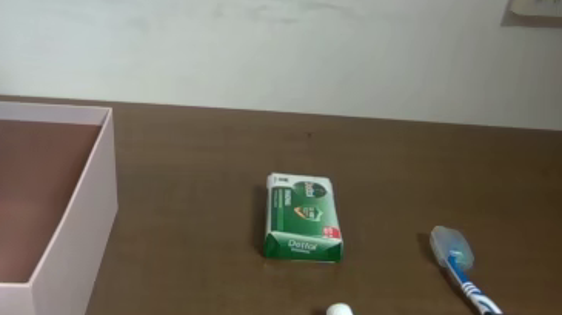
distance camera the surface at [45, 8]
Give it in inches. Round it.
around 21 inches
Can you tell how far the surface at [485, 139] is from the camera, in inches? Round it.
around 25 inches
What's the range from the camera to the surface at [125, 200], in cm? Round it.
around 42 centimetres
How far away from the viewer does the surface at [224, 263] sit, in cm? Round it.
around 37 centimetres
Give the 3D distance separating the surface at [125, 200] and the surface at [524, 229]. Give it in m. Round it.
around 0.35 metres
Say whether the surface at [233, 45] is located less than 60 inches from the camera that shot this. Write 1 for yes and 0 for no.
1
